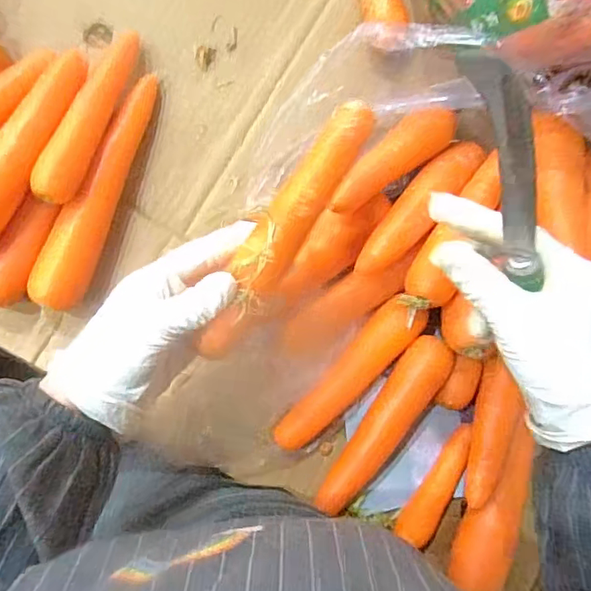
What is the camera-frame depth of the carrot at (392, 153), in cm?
40.1
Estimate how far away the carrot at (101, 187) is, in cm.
41.4
